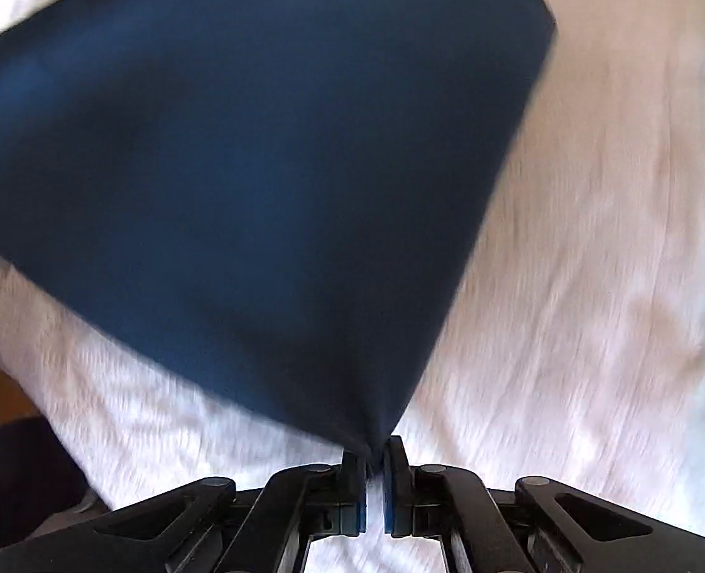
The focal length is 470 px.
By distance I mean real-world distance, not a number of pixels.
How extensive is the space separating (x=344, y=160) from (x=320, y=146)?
0.049ft

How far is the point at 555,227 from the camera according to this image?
20.7 centimetres

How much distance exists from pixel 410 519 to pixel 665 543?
0.06 metres

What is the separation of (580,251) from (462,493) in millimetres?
159

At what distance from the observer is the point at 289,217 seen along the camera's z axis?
20.4 centimetres

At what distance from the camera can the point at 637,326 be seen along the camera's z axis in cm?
18.6

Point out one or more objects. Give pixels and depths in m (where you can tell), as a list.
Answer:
- pale pink bedsheet (658, 278)
- navy blue shirt (249, 139): 0.226 m

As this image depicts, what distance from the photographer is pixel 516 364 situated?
17.9 centimetres

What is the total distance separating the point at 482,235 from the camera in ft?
0.69

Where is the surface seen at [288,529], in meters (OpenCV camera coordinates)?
(-0.011, 0.040, 0.070)

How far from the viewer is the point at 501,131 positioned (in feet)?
0.76

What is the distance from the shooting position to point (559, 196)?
21.4 centimetres

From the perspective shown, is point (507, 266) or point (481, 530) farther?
point (507, 266)

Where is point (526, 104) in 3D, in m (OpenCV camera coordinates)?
(0.097, -0.106, 0.241)

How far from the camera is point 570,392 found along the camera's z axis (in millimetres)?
172

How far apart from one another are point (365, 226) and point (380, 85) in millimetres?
91

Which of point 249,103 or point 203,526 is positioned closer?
point 203,526
